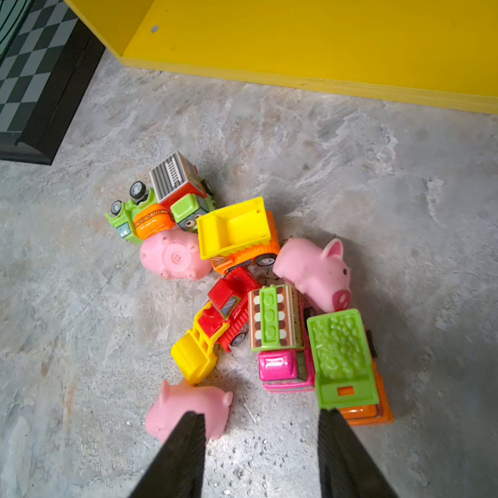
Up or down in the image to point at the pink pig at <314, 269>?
Up.
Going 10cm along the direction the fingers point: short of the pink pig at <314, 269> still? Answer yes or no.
No.
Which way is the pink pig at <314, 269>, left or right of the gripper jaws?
Right.
